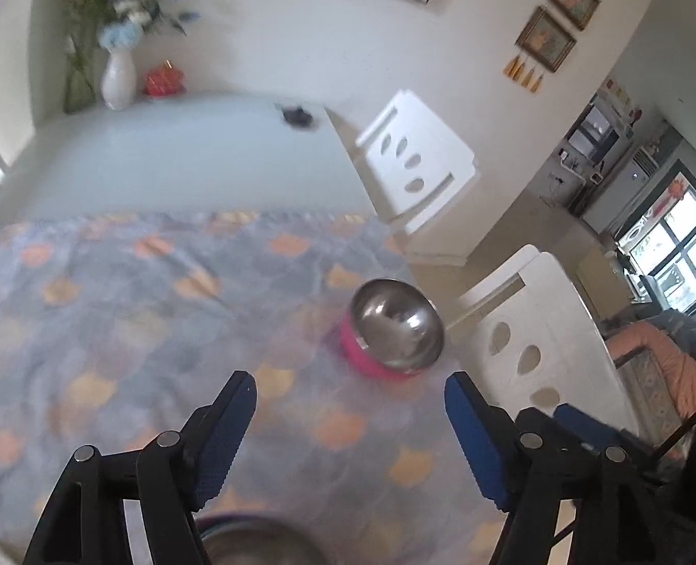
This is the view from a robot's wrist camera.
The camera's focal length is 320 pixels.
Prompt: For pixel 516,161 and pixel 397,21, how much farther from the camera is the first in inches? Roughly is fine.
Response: ~22 in

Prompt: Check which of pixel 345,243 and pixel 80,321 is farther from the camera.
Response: pixel 345,243

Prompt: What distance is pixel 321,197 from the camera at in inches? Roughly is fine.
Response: ~22 in

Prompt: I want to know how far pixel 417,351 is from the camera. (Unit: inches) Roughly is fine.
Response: ~14 in

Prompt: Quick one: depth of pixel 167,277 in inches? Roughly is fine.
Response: ~14 in

